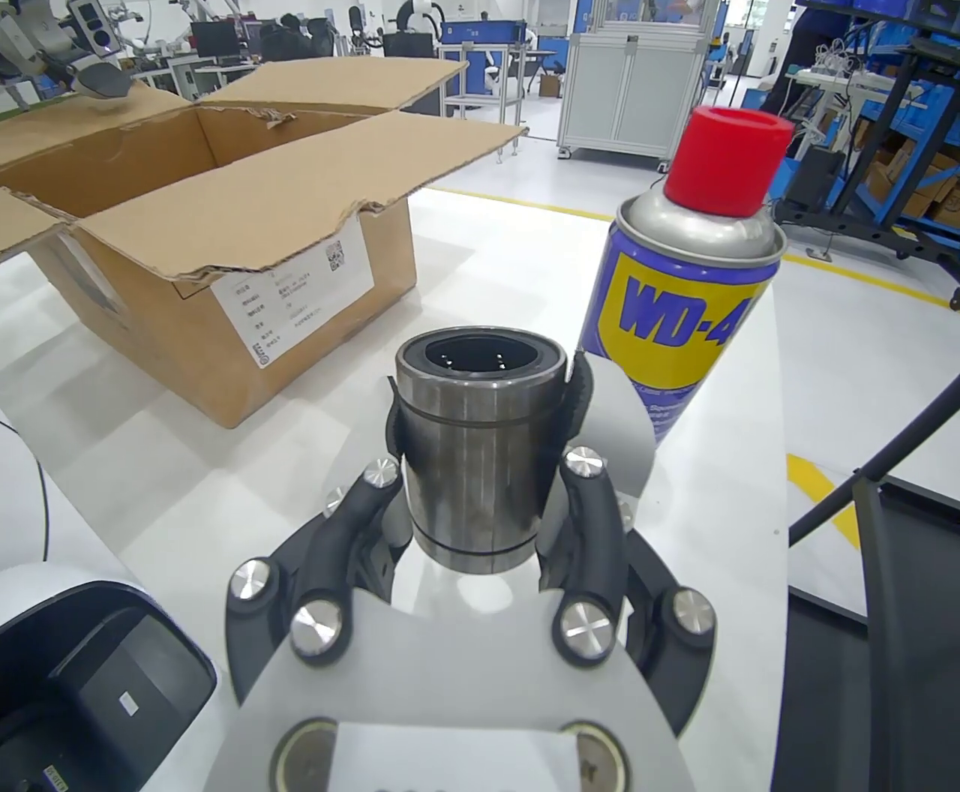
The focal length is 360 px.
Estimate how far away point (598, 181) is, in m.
2.590
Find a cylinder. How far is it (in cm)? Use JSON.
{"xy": [481, 394], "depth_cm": 8.7}
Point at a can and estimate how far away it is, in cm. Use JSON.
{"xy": [681, 276], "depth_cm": 12.4}
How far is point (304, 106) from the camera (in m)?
0.324
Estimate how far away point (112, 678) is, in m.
0.427
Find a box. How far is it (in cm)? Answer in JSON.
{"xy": [225, 238], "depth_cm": 13.8}
